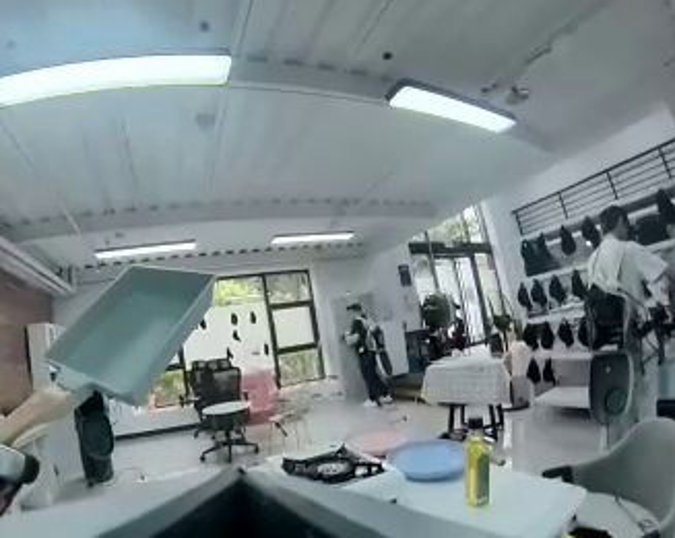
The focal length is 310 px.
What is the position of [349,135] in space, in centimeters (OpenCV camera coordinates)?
(14.5, -124.3, 291.3)

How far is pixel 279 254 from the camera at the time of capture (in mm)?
5452

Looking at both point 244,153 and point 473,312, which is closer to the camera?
point 244,153

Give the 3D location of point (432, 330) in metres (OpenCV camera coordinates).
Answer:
(1.926, 1.192, 6.283)

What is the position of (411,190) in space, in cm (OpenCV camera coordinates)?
(103.7, -108.4, 445.1)

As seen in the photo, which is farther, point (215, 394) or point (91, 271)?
point (91, 271)

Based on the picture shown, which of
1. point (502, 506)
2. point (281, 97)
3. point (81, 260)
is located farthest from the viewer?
point (81, 260)

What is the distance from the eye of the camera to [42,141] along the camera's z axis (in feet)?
5.393

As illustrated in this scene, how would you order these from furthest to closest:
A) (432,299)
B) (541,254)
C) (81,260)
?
(432,299)
(81,260)
(541,254)

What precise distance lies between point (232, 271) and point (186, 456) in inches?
119.19

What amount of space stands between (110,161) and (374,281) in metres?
4.774

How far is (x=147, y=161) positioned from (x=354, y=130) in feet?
6.111

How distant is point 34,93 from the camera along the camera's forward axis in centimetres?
95.5

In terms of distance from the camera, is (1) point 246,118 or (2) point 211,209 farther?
(2) point 211,209

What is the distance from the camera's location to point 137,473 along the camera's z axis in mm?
2456

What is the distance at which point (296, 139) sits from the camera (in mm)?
2772

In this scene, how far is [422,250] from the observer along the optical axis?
21.772 feet

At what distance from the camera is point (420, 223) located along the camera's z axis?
5414 mm

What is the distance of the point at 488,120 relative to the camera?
7.872ft

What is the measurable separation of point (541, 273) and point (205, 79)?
3431 mm

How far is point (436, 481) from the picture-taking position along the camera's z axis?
0.733m

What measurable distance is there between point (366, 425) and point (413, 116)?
3.439 meters

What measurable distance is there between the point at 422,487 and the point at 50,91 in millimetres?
2124
